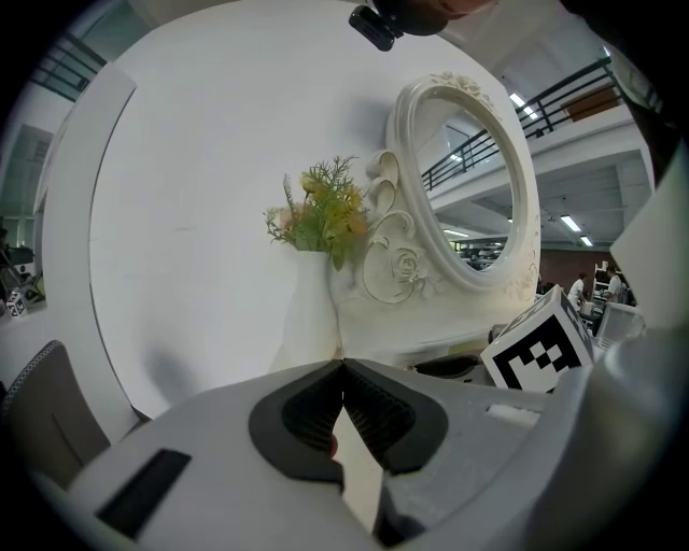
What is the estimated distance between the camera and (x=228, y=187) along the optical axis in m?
0.282

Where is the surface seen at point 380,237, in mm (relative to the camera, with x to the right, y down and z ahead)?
(68, -70, 301)

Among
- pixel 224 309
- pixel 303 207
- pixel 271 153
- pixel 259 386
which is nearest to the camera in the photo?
pixel 259 386

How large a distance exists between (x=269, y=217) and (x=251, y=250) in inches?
3.31

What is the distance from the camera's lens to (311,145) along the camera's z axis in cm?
28.1

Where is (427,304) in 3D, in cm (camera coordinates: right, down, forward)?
(18.2, 6.5, 33.0)

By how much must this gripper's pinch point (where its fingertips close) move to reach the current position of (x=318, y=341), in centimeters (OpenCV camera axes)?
(-5.0, 5.5, 13.9)

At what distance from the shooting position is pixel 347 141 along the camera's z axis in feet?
0.935

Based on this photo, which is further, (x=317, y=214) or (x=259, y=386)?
(x=317, y=214)

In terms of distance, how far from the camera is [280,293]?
32.6 cm

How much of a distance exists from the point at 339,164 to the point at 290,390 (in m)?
0.359

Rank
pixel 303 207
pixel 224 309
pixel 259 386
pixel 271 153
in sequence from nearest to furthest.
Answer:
1. pixel 259 386
2. pixel 303 207
3. pixel 271 153
4. pixel 224 309

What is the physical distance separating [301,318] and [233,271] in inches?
8.07

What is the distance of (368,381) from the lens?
7.5 cm

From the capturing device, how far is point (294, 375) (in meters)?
0.081

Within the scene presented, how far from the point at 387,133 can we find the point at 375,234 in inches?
9.20

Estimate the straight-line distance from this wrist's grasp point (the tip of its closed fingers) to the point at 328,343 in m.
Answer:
0.161

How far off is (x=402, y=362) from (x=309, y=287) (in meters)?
0.180

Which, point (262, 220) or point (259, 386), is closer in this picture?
point (259, 386)

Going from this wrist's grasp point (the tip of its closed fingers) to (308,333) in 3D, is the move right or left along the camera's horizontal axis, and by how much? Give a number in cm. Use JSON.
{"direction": "left", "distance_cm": 6.5}

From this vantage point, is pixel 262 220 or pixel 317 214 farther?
pixel 262 220

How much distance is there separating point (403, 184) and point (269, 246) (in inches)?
11.57

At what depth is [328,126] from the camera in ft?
0.905

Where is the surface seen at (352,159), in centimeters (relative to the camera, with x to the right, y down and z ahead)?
(1.7, -23.5, 29.3)

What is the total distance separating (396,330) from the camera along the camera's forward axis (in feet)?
1.035

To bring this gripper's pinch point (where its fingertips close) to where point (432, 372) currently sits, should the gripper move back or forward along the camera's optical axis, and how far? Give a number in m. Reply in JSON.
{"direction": "forward", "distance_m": 0.072}

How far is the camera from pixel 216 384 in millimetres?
353
